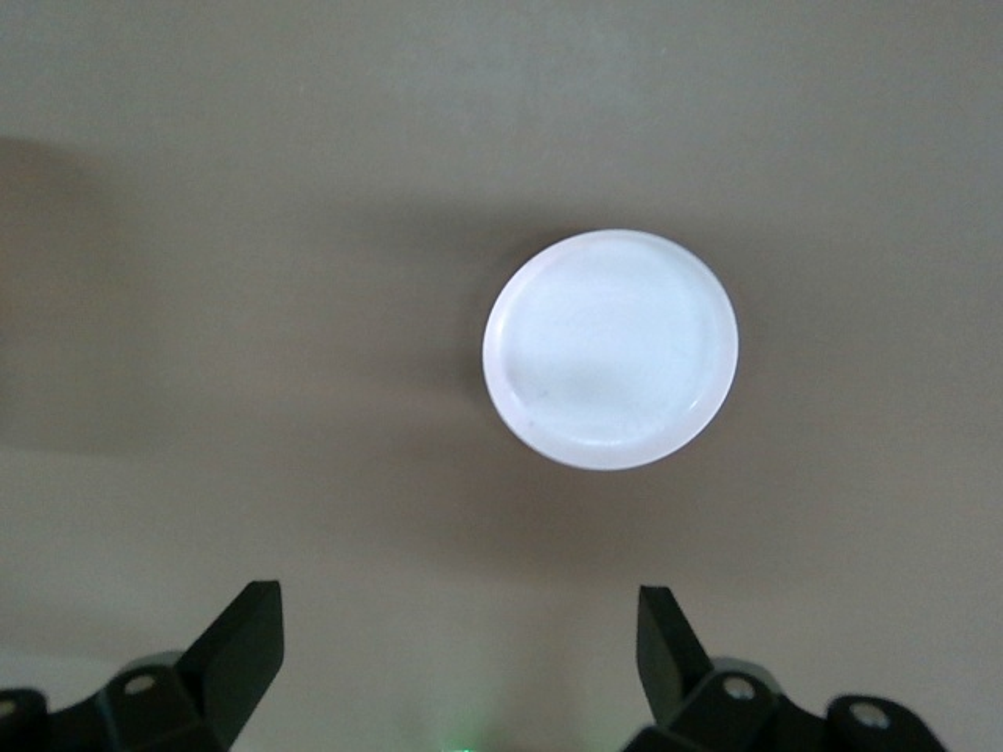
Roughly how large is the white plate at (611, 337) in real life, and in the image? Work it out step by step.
Physical size ~ 18.5 cm
Opposite edges: (483, 350), (737, 350)
Size in pixels = 737 - 483 = 254 px
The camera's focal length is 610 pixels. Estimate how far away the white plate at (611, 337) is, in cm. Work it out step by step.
Depth = focal length * physical size / size in pixels = 610 * 18.5 / 254 = 44.4 cm
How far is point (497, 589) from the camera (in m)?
0.550
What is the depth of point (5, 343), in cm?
49.3
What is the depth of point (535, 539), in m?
0.527
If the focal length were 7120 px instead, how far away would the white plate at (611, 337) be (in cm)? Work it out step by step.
Depth = focal length * physical size / size in pixels = 7120 * 18.5 / 254 = 518.6 cm
